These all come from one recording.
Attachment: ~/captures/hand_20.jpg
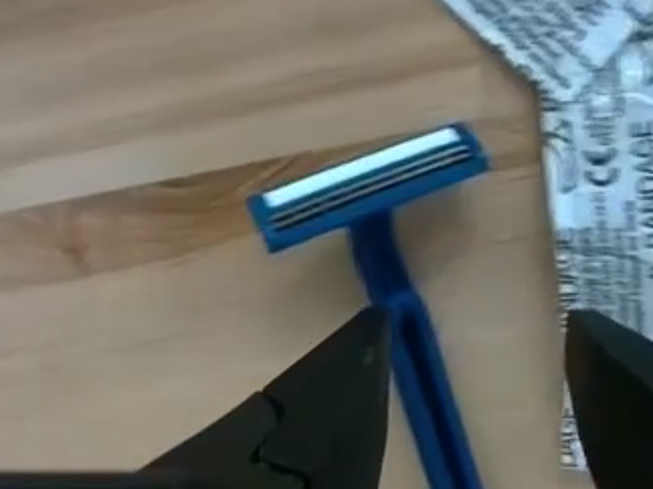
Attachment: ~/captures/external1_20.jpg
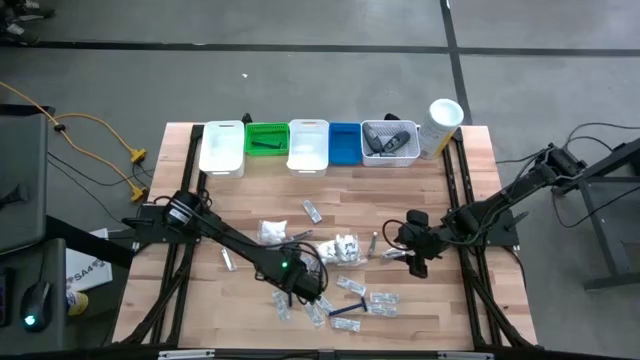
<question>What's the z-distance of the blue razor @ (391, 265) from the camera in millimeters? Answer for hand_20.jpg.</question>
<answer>122 millimeters</answer>
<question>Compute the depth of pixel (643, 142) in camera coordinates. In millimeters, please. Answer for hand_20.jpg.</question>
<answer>110 millimeters</answer>
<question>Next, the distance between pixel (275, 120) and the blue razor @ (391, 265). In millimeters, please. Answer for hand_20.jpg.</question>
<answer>34 millimeters</answer>
